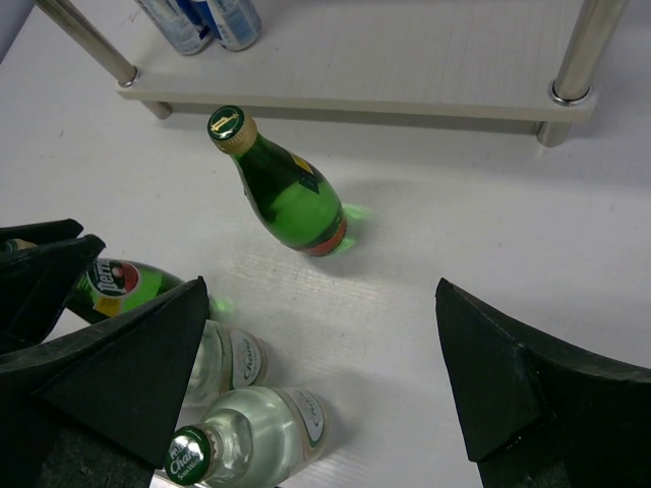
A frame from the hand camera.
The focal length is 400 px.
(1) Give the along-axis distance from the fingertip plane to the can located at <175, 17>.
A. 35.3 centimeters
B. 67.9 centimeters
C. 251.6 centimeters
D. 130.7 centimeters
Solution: A.
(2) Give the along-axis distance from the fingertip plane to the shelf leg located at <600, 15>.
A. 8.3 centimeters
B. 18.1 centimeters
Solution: B.
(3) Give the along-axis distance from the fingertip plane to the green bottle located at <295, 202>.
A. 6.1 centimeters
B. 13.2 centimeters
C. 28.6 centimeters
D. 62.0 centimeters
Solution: B.
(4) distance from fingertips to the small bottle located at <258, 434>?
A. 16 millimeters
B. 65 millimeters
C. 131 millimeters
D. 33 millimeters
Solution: C.
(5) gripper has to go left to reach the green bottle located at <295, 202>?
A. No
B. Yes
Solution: B.
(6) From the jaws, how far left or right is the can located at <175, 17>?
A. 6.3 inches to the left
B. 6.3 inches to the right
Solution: A.
